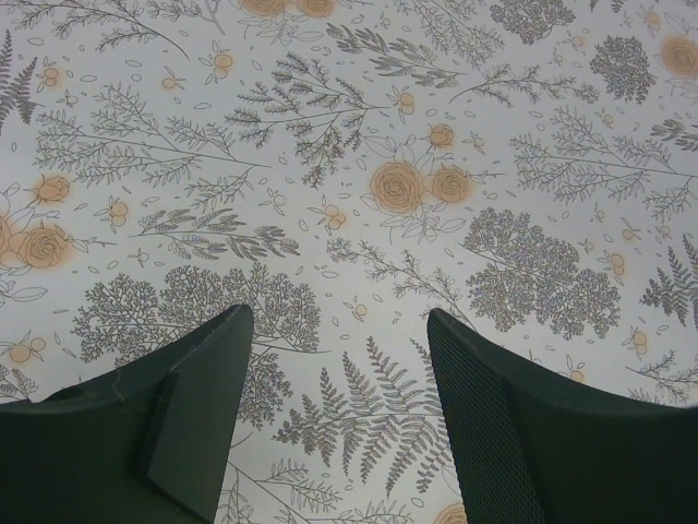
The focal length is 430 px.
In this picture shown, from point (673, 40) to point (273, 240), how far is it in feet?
1.268

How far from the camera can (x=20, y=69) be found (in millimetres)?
290

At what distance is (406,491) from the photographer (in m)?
0.275

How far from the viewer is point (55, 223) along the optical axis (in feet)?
0.905

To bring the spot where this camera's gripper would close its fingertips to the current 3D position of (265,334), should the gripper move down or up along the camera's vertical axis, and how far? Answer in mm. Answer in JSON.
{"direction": "down", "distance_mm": 27}

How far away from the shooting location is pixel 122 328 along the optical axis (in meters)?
0.270

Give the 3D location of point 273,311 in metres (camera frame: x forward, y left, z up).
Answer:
(0.284, 0.045, -0.030)

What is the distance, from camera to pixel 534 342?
304 mm

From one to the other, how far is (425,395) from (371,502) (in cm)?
7.6

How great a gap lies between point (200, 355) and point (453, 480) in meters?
0.242

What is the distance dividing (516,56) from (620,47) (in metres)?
0.097

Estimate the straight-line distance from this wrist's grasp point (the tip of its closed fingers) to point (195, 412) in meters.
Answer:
0.064

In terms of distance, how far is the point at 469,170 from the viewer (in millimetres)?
320

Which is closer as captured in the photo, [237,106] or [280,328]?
[280,328]

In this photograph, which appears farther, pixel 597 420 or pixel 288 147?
pixel 288 147

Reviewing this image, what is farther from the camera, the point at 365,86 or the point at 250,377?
the point at 365,86

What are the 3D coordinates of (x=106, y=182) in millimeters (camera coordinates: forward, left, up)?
(284, 157, 56)

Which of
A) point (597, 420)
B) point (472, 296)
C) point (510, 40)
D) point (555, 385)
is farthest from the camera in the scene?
point (510, 40)

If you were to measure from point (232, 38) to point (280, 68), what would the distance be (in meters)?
0.042

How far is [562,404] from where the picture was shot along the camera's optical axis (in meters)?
0.066

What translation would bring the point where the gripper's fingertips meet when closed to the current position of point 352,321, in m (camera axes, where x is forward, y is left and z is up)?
(0.140, -0.010, -0.019)

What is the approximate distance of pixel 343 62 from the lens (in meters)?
0.323

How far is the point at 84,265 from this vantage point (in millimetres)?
274

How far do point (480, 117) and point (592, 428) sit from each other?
31.9 centimetres

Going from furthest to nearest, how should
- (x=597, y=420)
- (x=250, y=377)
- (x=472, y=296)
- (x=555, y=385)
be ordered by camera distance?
(x=472, y=296) → (x=250, y=377) → (x=555, y=385) → (x=597, y=420)

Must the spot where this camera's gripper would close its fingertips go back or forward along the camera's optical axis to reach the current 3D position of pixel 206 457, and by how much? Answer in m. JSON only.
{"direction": "back", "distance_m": 0.046}

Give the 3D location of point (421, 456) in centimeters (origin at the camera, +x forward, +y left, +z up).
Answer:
(28.0, -5.3, -12.5)
